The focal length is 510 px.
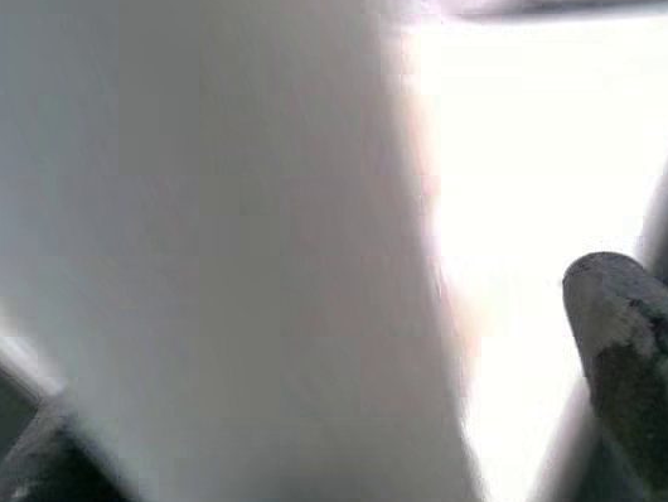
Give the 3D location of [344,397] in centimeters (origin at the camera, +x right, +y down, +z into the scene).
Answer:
(0.1, 1.8, 6.3)

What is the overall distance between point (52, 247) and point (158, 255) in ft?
0.068

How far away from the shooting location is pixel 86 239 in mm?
95

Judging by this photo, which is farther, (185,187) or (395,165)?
(185,187)

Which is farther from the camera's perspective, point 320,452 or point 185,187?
point 185,187

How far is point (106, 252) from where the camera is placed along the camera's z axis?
0.095 meters

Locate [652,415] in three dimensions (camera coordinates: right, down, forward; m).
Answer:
(0.038, 0.020, 0.060)

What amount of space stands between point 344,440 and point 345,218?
0.029m

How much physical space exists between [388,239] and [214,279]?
18 millimetres

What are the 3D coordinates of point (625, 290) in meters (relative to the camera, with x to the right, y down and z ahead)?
(0.040, 0.005, 0.067)

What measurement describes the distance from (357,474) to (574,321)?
4.9 cm

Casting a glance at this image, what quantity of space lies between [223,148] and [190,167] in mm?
47

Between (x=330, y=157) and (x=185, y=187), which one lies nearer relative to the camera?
(x=330, y=157)

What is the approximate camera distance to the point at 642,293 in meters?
0.066

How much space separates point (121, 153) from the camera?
8.8 cm

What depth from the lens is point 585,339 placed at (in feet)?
0.244

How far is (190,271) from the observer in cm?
9.4

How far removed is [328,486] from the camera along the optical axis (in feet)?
0.205

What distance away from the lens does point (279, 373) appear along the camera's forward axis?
0.057 meters

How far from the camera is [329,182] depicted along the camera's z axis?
1.93 inches

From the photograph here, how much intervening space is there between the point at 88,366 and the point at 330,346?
0.025 m
